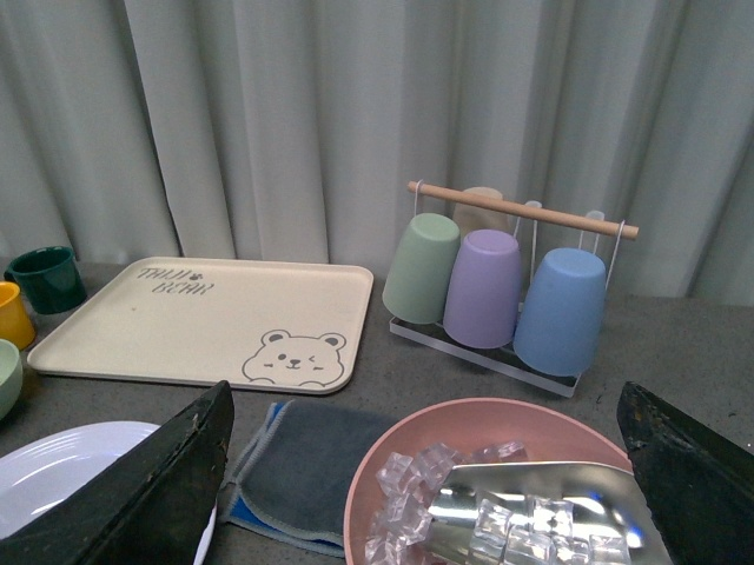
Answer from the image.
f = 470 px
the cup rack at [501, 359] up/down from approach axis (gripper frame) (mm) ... down: 260
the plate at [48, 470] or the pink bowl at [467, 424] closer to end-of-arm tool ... pink bowl
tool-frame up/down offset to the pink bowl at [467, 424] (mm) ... down: 201
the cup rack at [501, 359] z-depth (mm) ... 521
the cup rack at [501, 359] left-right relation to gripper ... right
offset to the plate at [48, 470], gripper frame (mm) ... left: 290, down: 265, forward: 190
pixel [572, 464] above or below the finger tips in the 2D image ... below
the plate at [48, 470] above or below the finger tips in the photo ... below
